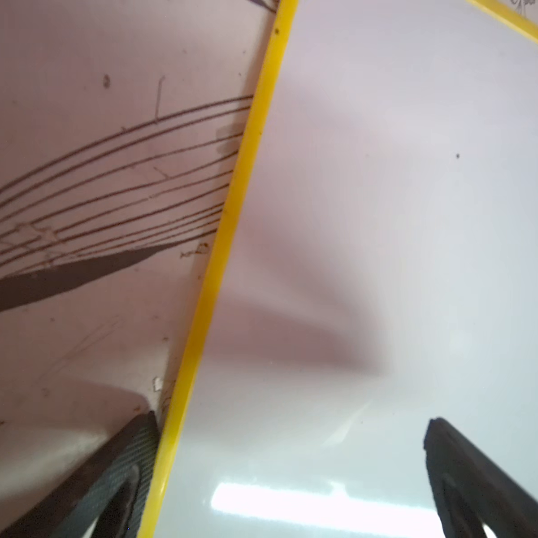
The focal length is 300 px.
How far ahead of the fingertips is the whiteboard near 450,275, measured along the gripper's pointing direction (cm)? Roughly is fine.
4 cm
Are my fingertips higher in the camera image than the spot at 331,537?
Yes
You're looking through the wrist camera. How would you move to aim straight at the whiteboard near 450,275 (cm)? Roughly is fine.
Right 6 cm, up 3 cm
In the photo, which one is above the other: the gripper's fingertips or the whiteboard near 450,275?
The whiteboard near 450,275
